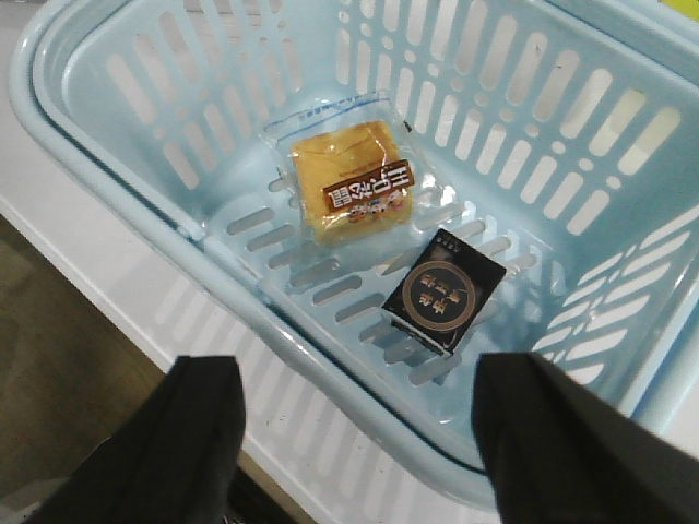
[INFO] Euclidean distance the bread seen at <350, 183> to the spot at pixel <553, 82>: 13.9 centimeters.
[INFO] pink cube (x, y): Not in this picture.
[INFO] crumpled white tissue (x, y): No crumpled white tissue in this image.
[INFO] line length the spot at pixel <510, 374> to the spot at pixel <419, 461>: 9.5 centimeters.
